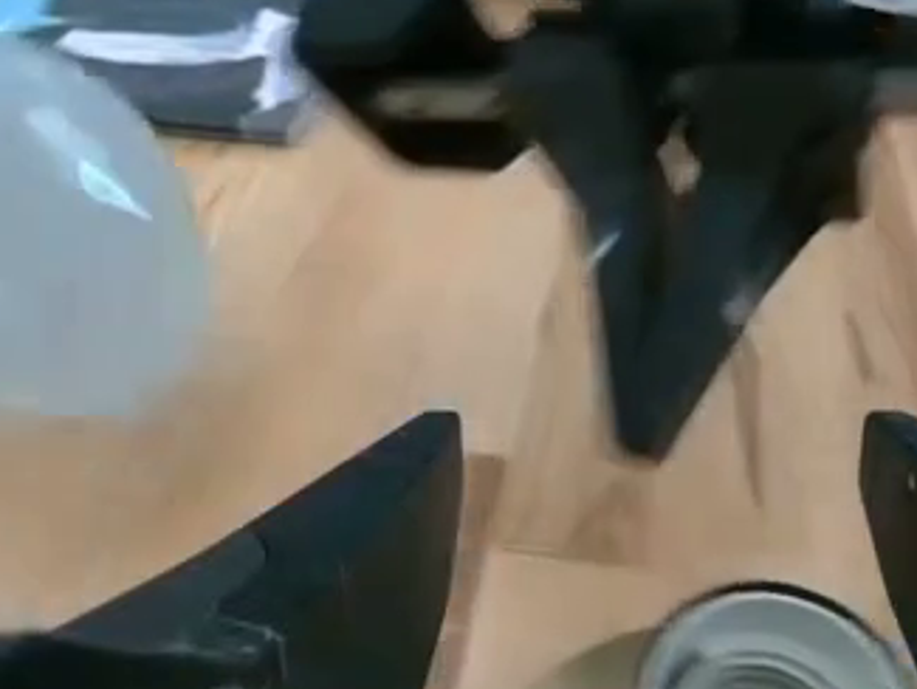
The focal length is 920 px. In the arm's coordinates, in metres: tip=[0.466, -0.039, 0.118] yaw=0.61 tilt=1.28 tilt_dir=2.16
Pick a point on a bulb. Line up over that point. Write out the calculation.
Bulb: at (63, 232)
Where the gripper would land: (642, 668)
Offset right in the picture ≈ -0.142 m
Offset up in the picture ≈ 0.120 m
Picture right, in the arm's axes = (cos(yaw), sin(yaw)) = (cos(0.61), sin(0.61)) = (0.820, 0.573)
Picture up, in the arm's axes = (-sin(yaw), cos(yaw)) = (-0.573, 0.820)
Move = offset right · picture right + offset up · picture up = -0.142 · (0.820, 0.573) + 0.120 · (-0.573, 0.820) = (-0.185, 0.017) m
Target = tip + move = (0.466, -0.039) + (-0.185, 0.017) = (0.281, -0.022) m
Distance to move = √((-0.185)² + 0.017²) = 0.186 m
Already lined up (within 0.02 m)? 0.186 ≥ 0.02, so no
